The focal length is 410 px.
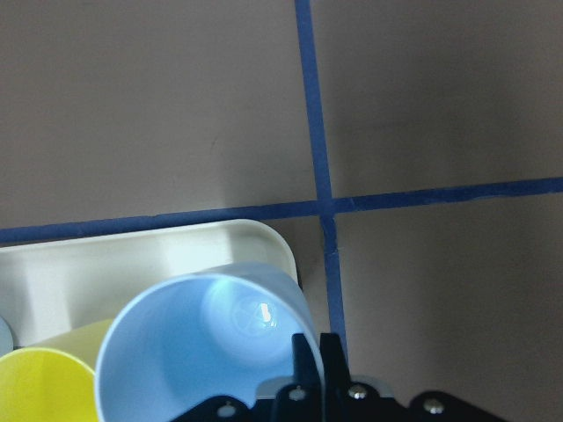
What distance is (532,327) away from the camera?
0.269 m

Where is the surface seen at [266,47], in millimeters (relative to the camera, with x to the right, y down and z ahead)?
(-12, -110, 270)

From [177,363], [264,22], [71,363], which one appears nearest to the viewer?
[177,363]

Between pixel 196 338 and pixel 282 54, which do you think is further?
pixel 282 54

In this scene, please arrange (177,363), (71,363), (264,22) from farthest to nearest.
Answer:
(264,22) > (71,363) > (177,363)

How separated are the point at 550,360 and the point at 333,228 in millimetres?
168

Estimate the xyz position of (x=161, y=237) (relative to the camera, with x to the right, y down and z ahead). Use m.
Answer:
(-0.082, 0.017, 0.274)

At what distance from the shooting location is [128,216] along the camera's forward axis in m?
0.278

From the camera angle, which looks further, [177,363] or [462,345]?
[462,345]

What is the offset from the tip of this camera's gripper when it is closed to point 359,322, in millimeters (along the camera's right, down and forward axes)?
(38, 16, 113)

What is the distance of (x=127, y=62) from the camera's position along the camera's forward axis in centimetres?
27.4

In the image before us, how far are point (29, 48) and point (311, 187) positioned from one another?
0.702ft

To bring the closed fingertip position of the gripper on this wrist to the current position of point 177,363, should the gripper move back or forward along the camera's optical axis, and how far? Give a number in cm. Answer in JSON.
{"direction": "forward", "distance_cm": 2.5}

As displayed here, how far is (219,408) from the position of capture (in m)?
0.104

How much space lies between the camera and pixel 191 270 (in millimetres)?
274

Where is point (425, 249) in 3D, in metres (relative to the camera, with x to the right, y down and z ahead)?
(0.093, 0.024, 0.270)

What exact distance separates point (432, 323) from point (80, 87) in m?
0.285

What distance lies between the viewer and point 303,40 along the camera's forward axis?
268 mm

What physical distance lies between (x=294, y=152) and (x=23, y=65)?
0.194 metres

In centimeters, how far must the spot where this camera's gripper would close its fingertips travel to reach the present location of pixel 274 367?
5.8

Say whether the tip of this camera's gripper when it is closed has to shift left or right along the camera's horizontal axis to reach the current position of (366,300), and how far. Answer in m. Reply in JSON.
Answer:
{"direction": "right", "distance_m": 0.043}

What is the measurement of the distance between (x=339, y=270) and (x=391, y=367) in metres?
0.074

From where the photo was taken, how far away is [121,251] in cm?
27.5

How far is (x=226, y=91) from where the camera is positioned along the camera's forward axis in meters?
0.272

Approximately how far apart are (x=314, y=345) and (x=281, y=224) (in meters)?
0.142

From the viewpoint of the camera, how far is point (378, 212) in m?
0.270
